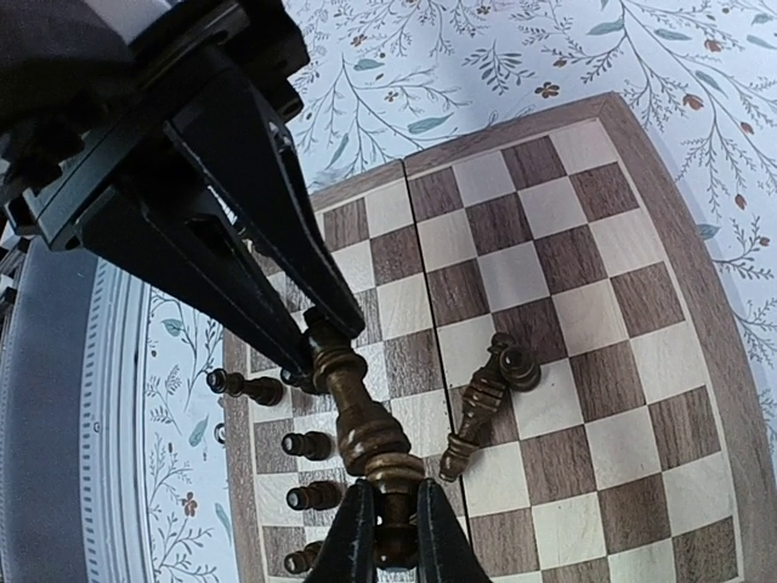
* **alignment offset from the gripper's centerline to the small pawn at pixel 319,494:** Left: 3.6 cm and down: 8.2 cm.
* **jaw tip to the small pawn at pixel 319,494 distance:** 10.8 cm.
